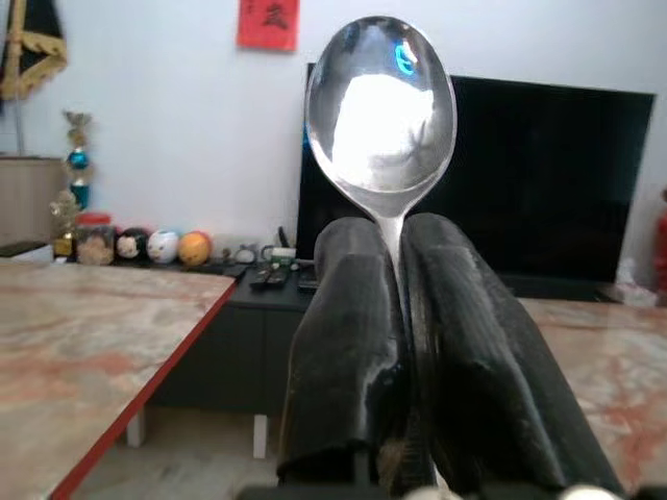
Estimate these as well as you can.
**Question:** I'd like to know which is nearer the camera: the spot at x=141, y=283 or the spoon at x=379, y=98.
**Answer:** the spoon at x=379, y=98

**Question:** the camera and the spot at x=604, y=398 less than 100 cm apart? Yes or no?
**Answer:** yes

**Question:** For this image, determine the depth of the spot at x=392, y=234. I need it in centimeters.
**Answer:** 9.8 cm

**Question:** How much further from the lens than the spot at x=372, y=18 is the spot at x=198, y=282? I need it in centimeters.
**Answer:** 70.3 cm

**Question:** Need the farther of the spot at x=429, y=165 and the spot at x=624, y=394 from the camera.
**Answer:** the spot at x=624, y=394

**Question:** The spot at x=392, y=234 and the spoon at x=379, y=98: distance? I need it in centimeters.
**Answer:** 4.0 cm

